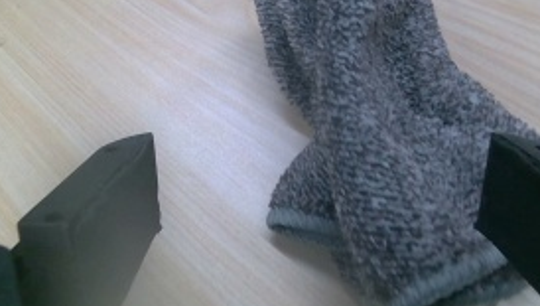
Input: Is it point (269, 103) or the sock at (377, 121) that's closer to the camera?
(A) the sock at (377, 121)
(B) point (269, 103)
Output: A
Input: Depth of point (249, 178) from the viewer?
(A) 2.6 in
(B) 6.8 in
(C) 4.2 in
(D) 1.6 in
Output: B
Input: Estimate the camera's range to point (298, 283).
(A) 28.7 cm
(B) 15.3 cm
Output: B
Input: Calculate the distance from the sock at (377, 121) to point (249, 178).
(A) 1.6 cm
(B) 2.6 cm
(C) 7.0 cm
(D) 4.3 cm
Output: C
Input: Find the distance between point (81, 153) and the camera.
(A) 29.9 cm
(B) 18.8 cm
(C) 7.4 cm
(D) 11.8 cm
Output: B
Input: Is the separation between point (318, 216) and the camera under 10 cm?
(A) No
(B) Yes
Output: A
